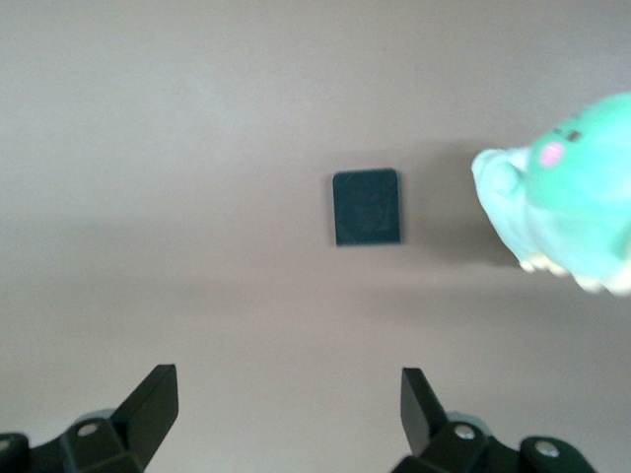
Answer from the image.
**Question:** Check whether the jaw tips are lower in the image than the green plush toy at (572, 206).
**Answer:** Yes.

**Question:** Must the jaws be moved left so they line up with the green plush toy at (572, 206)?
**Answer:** No.

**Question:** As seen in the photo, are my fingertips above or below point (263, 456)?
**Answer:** Above.

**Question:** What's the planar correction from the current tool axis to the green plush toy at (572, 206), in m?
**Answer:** Right by 0.18 meters, then up by 0.07 meters.

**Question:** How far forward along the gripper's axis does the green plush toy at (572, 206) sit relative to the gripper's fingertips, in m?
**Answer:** About 0.09 meters.

